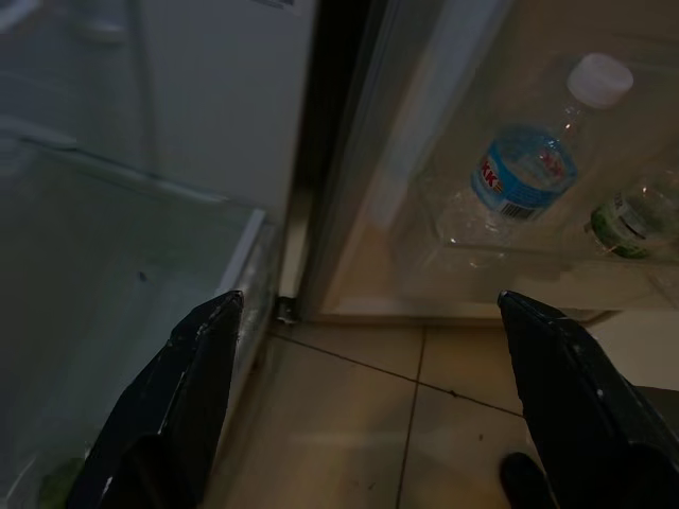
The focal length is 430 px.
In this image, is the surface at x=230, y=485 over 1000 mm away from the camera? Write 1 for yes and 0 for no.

0

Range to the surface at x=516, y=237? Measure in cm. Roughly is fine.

31

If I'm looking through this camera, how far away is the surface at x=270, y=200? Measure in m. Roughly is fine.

0.39

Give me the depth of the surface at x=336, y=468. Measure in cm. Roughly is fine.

62

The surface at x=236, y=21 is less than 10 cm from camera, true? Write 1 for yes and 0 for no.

0

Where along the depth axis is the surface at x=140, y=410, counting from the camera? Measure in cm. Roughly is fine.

7

